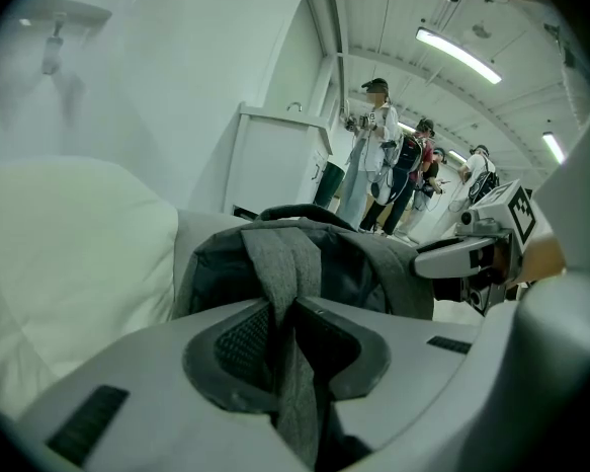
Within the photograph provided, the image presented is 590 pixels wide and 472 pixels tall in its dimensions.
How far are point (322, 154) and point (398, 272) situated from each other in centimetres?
114.8

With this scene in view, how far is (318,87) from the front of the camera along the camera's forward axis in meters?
1.907

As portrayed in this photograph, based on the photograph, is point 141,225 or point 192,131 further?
point 192,131

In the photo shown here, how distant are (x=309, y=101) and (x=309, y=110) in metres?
0.182

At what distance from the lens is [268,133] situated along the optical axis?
2.408 feet

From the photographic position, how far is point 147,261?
0.432 ft

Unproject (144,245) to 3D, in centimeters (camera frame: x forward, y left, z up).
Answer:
(12.8, 17.1, -1.5)

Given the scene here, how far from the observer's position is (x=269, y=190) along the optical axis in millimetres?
876

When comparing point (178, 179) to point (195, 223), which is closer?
point (195, 223)

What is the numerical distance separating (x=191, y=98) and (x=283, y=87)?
1.226 meters

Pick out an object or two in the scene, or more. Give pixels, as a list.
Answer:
- grey woven shoulder strap (281, 256)
- dark grey fabric backpack (366, 267)

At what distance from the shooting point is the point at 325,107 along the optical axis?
9.069ft

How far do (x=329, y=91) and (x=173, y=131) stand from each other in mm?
3789

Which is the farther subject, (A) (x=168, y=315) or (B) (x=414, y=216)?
(B) (x=414, y=216)

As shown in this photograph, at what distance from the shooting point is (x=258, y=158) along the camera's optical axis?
31.90 inches

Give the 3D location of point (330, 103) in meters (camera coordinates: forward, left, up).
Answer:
(2.706, -0.864, 2.964)

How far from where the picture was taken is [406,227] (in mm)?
2226

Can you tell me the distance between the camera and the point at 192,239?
0.598 ft
